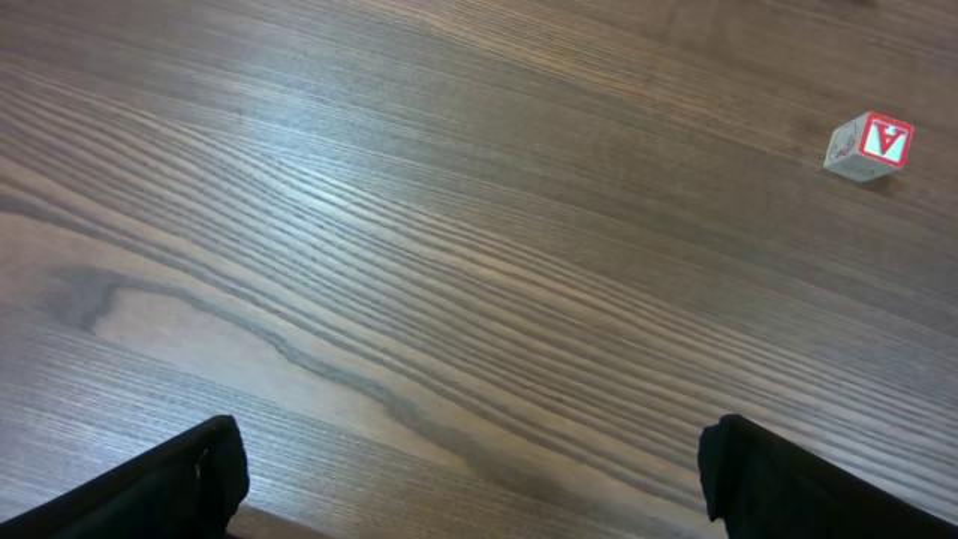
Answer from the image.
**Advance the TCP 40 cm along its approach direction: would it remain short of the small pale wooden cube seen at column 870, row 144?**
No.

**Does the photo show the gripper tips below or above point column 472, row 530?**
Above.

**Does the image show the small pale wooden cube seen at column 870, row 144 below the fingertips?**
No.

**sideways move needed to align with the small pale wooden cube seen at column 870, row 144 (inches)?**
Right 9.6 in.

